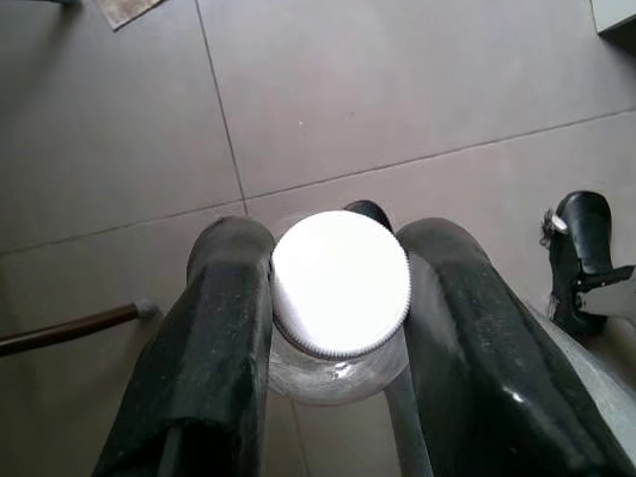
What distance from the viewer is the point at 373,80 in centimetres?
62.3

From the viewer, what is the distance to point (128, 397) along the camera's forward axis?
2.35 inches

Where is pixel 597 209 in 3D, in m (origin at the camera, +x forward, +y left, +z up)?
(0.616, -0.352, 0.037)

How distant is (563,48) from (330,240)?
0.663 m

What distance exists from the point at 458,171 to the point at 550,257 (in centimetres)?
16.9

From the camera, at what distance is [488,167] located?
0.637 metres

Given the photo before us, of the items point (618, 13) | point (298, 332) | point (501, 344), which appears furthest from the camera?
point (618, 13)

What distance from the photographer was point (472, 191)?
642 millimetres

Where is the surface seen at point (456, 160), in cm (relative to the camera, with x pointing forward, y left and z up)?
(63.6, -18.1, 10.2)

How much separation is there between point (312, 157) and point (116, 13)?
0.319m

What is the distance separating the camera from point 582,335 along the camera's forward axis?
2.150ft

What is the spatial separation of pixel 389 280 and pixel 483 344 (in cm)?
2.7

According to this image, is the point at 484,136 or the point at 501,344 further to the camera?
the point at 484,136

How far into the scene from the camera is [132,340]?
26.39 inches

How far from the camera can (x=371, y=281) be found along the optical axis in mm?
87

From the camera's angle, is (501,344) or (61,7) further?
(61,7)

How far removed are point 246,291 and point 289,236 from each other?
2.1cm

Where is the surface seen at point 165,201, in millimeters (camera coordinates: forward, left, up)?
(649, 206, 50)

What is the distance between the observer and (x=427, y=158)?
637 millimetres

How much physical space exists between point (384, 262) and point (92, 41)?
0.669m

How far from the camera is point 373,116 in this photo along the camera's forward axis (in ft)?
2.066

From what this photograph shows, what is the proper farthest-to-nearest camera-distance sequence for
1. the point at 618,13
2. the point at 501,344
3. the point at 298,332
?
the point at 618,13 > the point at 298,332 > the point at 501,344

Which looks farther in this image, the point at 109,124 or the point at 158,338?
the point at 109,124
